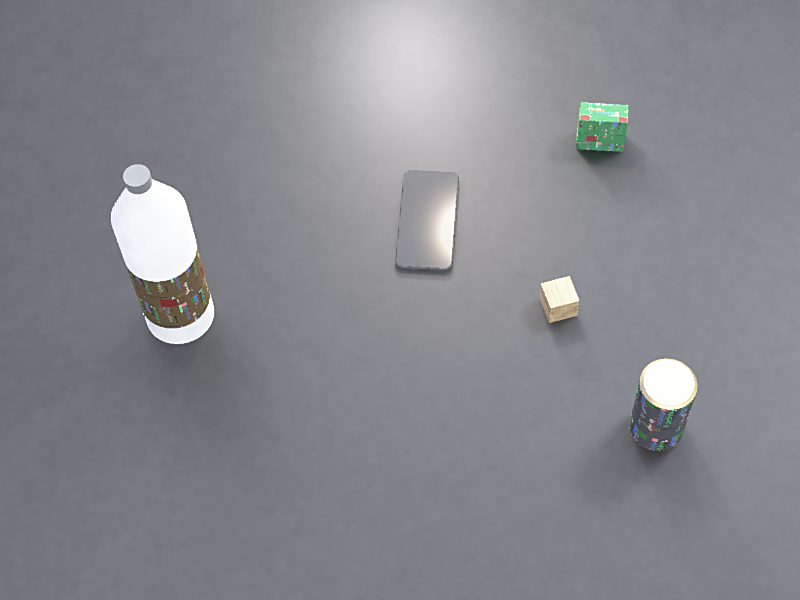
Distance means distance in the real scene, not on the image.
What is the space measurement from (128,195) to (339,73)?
0.535 metres

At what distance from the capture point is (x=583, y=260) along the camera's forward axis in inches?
76.38

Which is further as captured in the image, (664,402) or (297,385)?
(297,385)

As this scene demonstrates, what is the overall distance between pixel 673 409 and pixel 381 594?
399mm

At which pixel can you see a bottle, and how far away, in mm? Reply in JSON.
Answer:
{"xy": [162, 257], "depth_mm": 1718}

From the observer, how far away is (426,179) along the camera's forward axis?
6.568 feet

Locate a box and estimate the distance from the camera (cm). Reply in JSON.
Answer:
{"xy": [602, 127], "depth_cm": 198.2}

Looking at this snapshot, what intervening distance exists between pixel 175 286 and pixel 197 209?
0.799 feet

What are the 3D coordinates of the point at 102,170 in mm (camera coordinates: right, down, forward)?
(-408, -178, 2035)

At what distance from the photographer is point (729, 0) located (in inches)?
84.90

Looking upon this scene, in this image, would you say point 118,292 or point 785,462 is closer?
point 785,462

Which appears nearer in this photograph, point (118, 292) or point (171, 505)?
point (171, 505)

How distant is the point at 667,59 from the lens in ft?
6.905

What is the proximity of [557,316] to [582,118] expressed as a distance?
0.281 meters

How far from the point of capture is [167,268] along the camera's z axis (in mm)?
1741

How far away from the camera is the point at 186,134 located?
2062mm

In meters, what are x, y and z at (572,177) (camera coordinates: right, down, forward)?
(0.234, -0.166, 2.007)

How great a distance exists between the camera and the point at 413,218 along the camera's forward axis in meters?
1.971

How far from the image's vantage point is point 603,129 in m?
1.986
